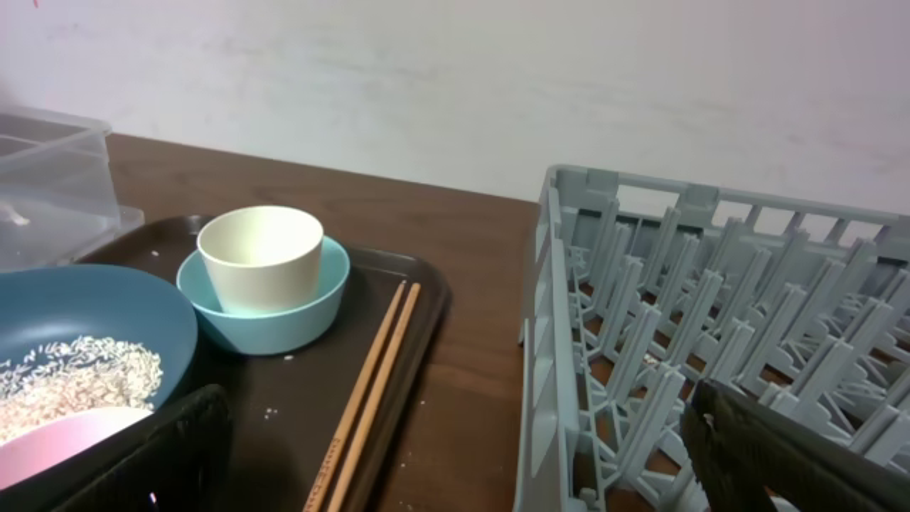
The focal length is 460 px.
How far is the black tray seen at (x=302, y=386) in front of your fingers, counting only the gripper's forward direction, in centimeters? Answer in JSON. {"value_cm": 16.9}
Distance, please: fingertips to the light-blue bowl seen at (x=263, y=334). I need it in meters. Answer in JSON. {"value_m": 0.250}
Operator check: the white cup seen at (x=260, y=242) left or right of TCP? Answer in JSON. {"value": "left"}
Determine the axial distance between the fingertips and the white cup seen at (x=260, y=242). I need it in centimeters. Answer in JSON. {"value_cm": 23.4}
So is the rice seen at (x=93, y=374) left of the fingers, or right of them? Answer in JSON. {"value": "left"}
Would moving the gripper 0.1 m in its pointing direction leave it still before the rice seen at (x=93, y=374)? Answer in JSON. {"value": true}
